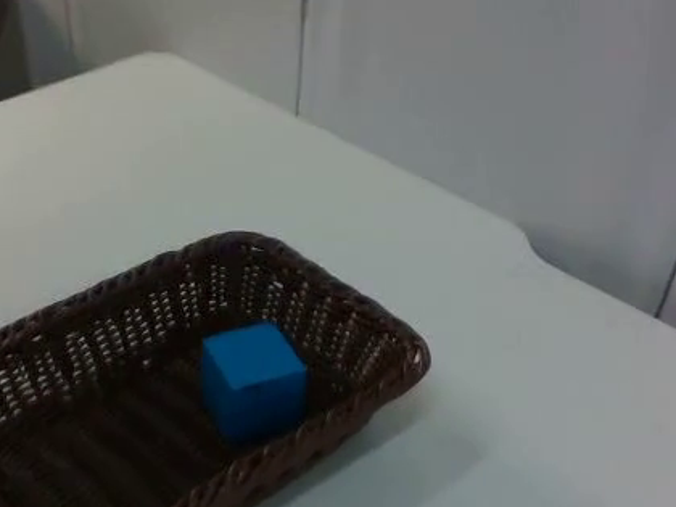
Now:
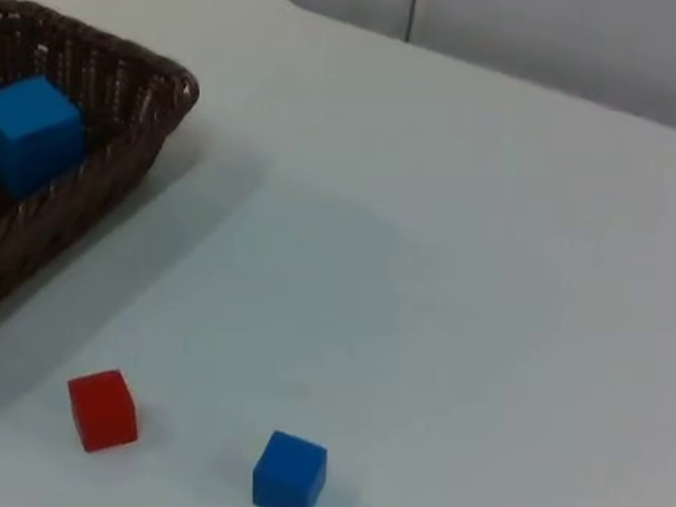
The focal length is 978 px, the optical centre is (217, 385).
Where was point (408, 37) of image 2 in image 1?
[659, 313]
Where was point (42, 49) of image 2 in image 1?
[277, 285]
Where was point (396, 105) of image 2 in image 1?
[640, 392]
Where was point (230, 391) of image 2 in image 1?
out of view
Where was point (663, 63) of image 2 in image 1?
out of view
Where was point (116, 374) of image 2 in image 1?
out of view
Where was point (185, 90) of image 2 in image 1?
[416, 359]
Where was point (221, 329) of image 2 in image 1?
out of view
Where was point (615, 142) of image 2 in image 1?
out of view
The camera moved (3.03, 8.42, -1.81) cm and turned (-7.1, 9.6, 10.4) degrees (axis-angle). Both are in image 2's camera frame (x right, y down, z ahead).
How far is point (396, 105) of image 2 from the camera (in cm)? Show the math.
In image 1: (640, 392)
Lens distortion: small
With the camera's turn undone = (640, 392) rotated by (7.1, -9.6, -10.4) degrees = (445, 215)
Parallax in y = 215 − 105 = 110 px
Pixels from centre = 215 − 385 = -170 px
Depth = (focal length × move down − pixels from centre × move ahead) / parallax = (978 × 8.42 − (-170) × (-1.81)) / 110 = (8234.76 − 307.7) / 110 = 7927.06 / 110 = 72.1 cm
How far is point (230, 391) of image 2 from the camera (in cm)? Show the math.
In image 1: out of view, so can't triangulate
Depth ≈ 54.1 cm
